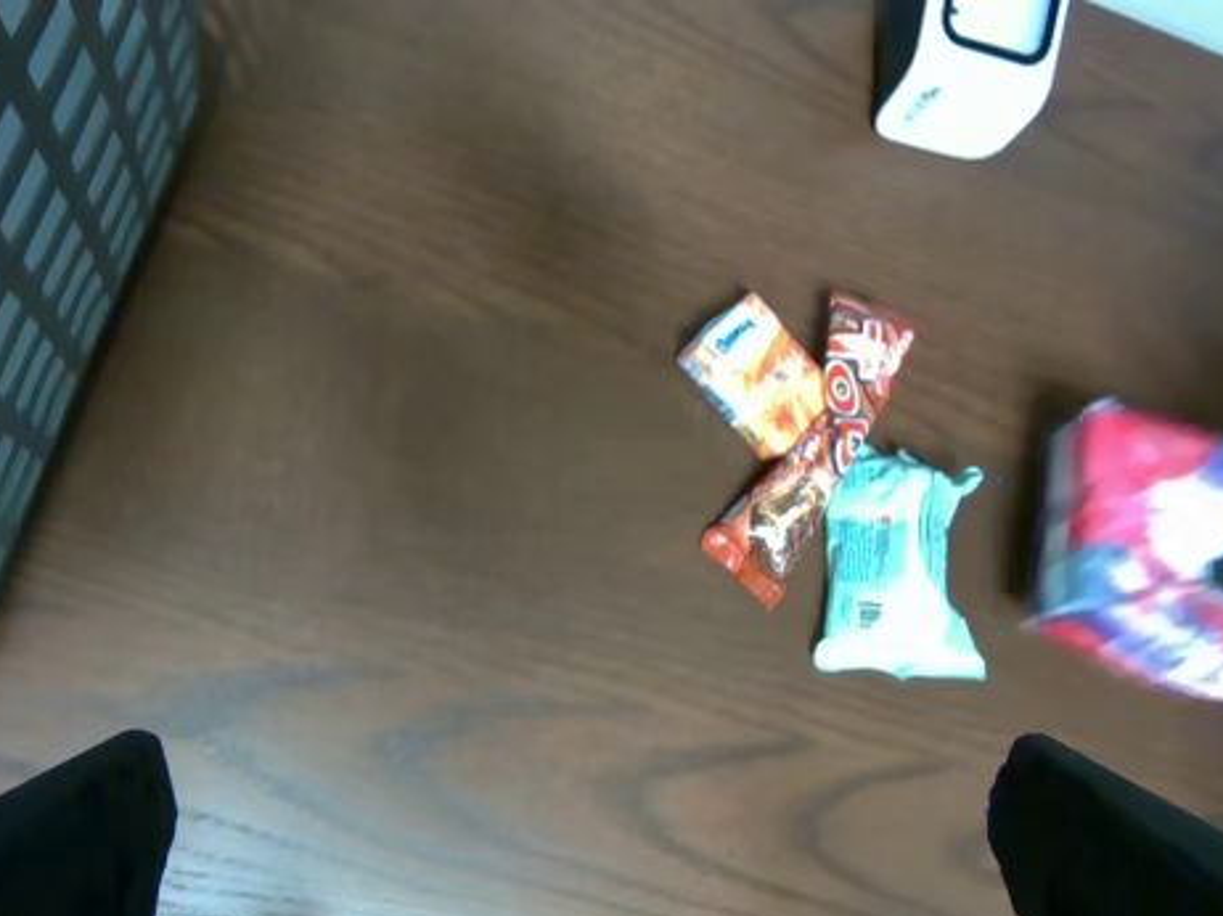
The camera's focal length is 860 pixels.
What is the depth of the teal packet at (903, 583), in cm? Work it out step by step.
Real size ≈ 11.2 cm
Edge pixels: (897, 676), (913, 460)
Apparent size = √((913 - 897)² + (676 - 460)²) = 217 px
Depth = focal length × real size / apparent size = 860 × 11.2 / 217 = 44.4 cm
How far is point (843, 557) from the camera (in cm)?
45.3
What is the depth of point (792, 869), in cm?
42.9
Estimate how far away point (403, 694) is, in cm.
40.0
